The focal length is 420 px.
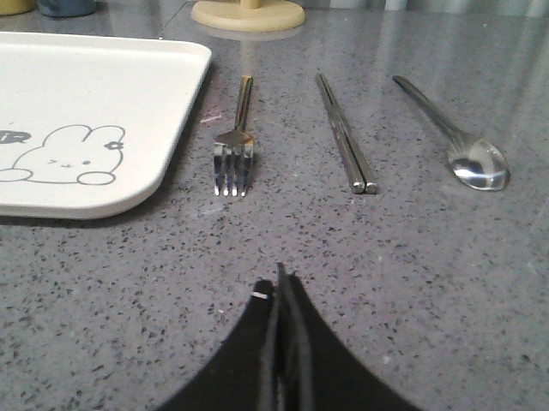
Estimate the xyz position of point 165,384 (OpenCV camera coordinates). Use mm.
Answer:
(-36, 64, 143)

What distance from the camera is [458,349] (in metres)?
0.16

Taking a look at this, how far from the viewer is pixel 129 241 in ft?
0.66

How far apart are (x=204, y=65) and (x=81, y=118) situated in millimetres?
116

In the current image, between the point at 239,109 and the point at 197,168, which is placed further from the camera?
the point at 239,109

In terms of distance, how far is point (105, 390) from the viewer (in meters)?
0.14

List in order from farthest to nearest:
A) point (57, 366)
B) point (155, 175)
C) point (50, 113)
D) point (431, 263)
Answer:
point (50, 113), point (155, 175), point (431, 263), point (57, 366)

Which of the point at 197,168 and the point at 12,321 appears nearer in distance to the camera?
the point at 12,321

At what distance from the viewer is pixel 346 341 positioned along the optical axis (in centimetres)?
16.0

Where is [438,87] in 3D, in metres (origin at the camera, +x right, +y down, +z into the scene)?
(0.149, -0.097, 0.380)

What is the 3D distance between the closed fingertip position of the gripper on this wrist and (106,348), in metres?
0.08

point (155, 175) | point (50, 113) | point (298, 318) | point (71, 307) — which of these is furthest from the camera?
point (50, 113)

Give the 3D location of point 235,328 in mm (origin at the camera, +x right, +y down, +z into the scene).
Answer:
(-8, 27, 87)

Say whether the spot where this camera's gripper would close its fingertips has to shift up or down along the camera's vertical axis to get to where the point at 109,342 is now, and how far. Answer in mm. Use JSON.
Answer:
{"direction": "down", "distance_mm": 22}

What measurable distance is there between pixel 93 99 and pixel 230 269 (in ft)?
0.69

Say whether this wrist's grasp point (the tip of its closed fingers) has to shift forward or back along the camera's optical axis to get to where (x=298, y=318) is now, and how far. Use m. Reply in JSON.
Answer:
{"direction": "back", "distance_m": 0.027}

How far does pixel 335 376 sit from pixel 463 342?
0.11m

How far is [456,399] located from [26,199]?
215mm

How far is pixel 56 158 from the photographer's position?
0.831 ft

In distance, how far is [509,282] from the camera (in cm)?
18.8

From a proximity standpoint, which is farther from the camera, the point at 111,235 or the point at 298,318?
the point at 111,235

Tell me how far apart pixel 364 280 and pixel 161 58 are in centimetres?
31.3

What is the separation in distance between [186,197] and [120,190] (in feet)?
0.12

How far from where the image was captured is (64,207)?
19.8cm

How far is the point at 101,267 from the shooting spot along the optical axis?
0.18 m

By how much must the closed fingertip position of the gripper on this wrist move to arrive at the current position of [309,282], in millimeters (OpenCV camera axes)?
(13, 6, 67)

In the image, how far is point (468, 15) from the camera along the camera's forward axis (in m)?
0.63
